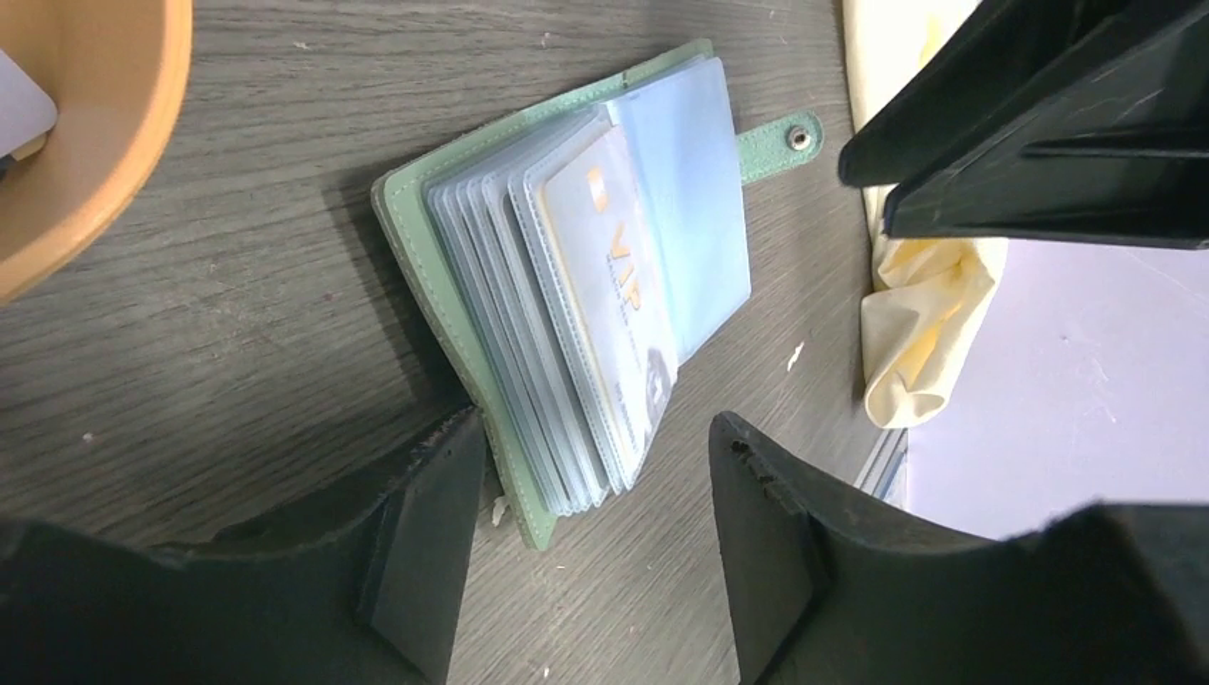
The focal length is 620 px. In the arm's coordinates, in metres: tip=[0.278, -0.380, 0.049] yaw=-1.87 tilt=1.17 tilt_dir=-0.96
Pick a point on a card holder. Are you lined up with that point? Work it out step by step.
Card holder: at (766, 153)
Going straight down, the gripper lands at: (569, 417)
Offset right in the image ~ 0.134 m
Offset up in the image ~ 0.092 m
Image right, in the arm's axes = (cos(yaw), sin(yaw)) = (cos(-1.87), sin(-1.87)) = (-0.295, -0.956)
Image up, in the arm's axes = (-sin(yaw), cos(yaw)) = (0.956, -0.295)
Move = offset right * image right + offset up * image up = 0.134 * (-0.295, -0.956) + 0.092 * (0.956, -0.295) = (0.048, -0.155) m
Target = tip + move = (0.278, -0.380) + (0.048, -0.155) = (0.326, -0.535) m
Distance to move = sqrt(0.048**2 + (-0.155)**2) = 0.162 m
Lined up (within 0.02 m)? 0.162 >= 0.02, so no
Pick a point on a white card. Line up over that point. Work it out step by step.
White card: at (32, 122)
Going straight down, the gripper lands at: (569, 417)
Offset right in the image ~ -0.097 m
Offset up in the image ~ 0.050 m
Image right, in the arm's axes = (cos(yaw), sin(yaw)) = (cos(-1.87), sin(-1.87)) = (-0.295, -0.956)
Image up, in the arm's axes = (-sin(yaw), cos(yaw)) = (0.956, -0.295)
Move = offset right * image right + offset up * image up = -0.097 * (-0.295, -0.956) + 0.050 * (0.956, -0.295) = (0.076, 0.078) m
Target = tip + move = (0.278, -0.380) + (0.076, 0.078) = (0.354, -0.302) m
Distance to move = sqrt(0.076**2 + 0.078**2) = 0.109 m
Lined up before the move (within 0.02 m)? 0.109 >= 0.02, so no
